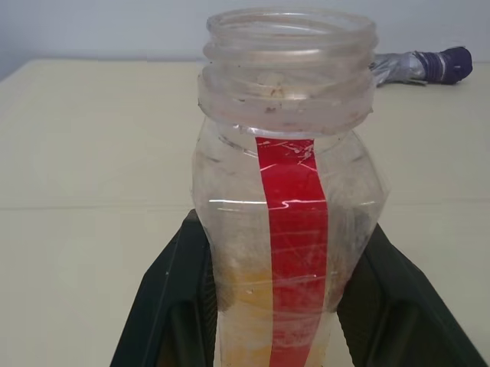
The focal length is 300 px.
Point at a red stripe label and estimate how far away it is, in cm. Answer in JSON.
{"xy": [295, 196], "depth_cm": 6.1}
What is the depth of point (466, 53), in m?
0.483
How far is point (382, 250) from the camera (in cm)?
6.5
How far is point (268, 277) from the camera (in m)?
0.063
